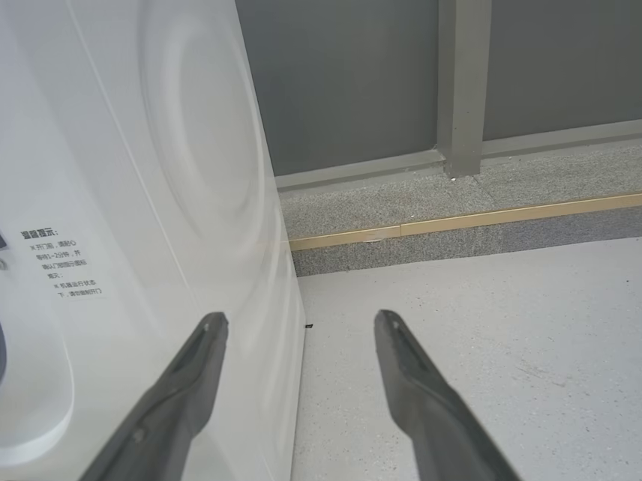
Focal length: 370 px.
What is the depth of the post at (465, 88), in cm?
88.3
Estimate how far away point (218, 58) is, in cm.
41.2
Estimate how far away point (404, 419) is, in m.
0.08
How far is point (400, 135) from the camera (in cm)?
104.4
